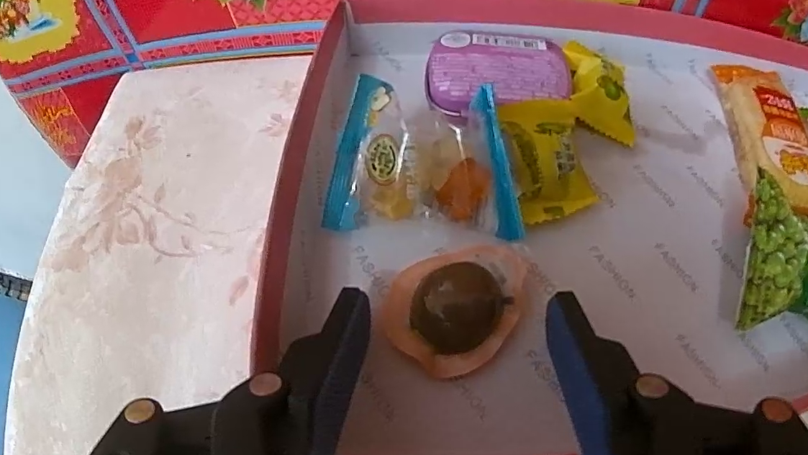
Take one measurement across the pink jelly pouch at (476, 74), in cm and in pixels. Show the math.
True size ≈ 5.9 cm
Opposite edges: (425, 74), (569, 74)
Size in pixels = 569 - 425 = 144 px
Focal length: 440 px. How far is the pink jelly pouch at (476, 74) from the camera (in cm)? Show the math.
Distance = focal length * true size / size in pixels = 440 * 5.9 / 144 = 18.0 cm
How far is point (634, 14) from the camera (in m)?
0.19
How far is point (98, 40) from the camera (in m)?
0.17
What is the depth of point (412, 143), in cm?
13.6
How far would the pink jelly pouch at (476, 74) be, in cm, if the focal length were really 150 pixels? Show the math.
Distance = focal length * true size / size in pixels = 150 * 5.9 / 144 = 6.1 cm
